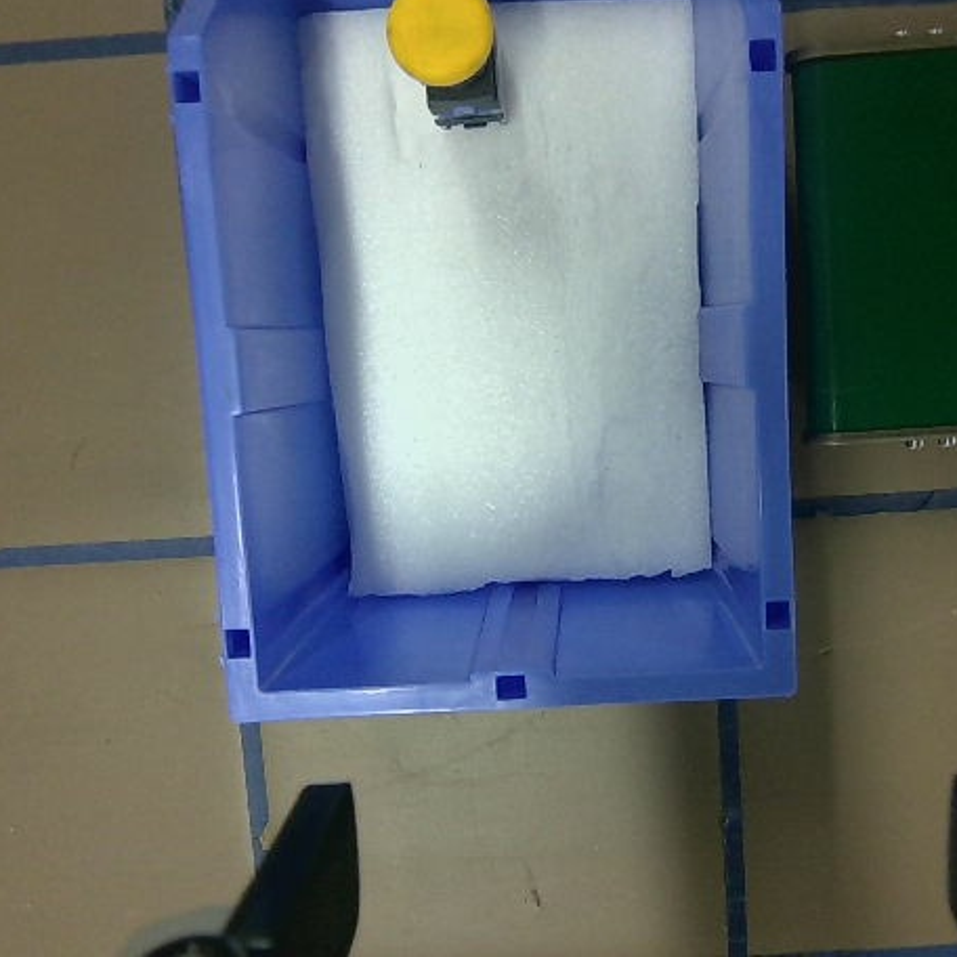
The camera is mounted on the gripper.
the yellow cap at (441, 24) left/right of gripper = left
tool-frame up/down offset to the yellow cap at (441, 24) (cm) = 19 up
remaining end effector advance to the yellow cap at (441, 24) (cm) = 20
